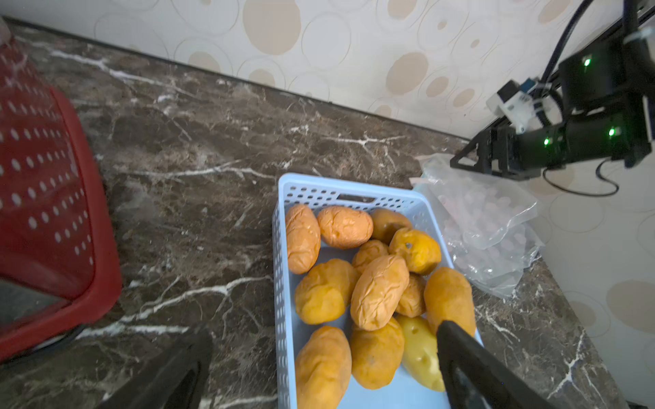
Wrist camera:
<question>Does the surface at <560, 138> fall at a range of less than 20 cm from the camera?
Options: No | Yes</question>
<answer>No</answer>
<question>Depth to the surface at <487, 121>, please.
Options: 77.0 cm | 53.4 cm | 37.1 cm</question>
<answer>77.0 cm</answer>
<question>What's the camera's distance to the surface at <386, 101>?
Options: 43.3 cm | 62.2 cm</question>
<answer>62.2 cm</answer>
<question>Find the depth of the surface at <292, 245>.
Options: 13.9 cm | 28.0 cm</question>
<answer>28.0 cm</answer>
